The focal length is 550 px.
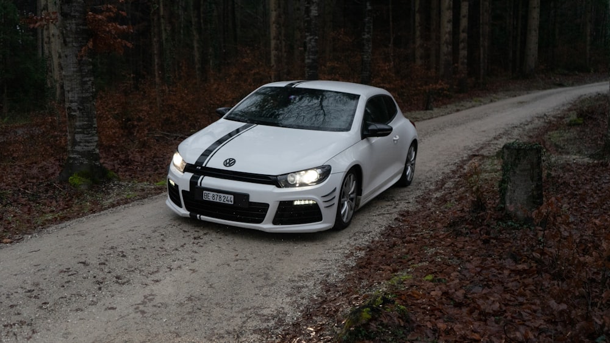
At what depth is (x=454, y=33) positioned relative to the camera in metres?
40.9

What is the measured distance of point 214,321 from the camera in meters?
4.78

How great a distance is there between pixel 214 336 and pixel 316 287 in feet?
4.53

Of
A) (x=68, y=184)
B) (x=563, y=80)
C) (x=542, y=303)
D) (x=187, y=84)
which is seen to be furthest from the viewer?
(x=563, y=80)

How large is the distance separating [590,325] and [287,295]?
2.65m

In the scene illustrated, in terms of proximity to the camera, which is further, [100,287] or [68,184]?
[68,184]

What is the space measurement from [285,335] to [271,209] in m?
2.10

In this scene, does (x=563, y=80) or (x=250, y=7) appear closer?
(x=563, y=80)

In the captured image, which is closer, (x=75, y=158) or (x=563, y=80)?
(x=75, y=158)

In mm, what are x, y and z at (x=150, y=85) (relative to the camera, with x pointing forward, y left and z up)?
(21688, 6054, 3381)

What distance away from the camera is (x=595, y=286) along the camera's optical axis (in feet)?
15.7

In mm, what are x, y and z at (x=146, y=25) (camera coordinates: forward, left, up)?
(30484, 8779, 8088)

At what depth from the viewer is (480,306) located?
4.55 m

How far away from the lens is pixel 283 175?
6.50 meters

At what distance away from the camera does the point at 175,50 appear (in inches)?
1312

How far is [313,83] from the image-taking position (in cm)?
890

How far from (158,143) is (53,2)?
4.80m

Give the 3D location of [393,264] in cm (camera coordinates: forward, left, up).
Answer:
(602, -97, -102)

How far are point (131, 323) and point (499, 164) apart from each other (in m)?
8.61

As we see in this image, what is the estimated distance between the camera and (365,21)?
21.6 metres

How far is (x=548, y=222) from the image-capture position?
607 cm

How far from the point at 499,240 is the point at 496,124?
40.6 ft

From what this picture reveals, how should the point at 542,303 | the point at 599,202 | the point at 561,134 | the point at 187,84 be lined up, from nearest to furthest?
the point at 542,303
the point at 599,202
the point at 561,134
the point at 187,84
